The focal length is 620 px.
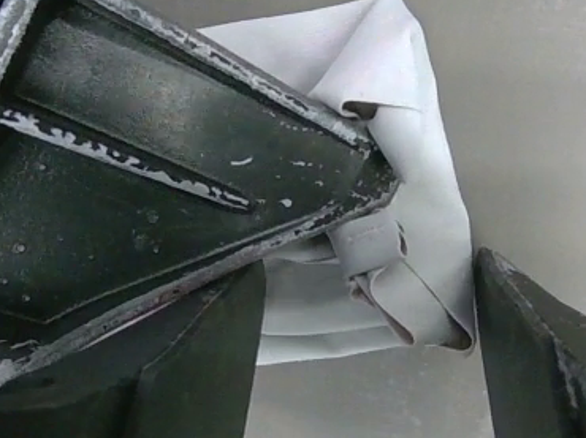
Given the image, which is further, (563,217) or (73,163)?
(563,217)

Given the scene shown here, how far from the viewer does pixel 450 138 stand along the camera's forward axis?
0.144 m

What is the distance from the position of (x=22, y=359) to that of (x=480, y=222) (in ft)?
0.327

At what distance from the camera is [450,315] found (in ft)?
0.459

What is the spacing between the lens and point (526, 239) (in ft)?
0.470

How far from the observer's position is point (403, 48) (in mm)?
123

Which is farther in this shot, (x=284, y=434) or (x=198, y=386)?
(x=284, y=434)

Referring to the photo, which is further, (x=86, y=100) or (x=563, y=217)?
(x=563, y=217)

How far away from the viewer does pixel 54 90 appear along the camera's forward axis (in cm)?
10.0

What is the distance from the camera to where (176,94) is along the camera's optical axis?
0.349 feet

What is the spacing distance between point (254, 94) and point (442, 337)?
71 millimetres

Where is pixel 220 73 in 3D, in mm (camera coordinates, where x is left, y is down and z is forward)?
(12, -25, 106)

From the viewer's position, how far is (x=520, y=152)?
5.47 inches

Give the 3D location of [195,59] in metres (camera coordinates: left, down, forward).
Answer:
(0.016, -0.026, 0.103)

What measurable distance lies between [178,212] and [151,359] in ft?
0.108

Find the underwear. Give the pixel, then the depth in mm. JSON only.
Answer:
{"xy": [395, 108], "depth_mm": 120}

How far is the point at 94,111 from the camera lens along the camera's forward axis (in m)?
0.103

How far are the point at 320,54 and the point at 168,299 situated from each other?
68 mm
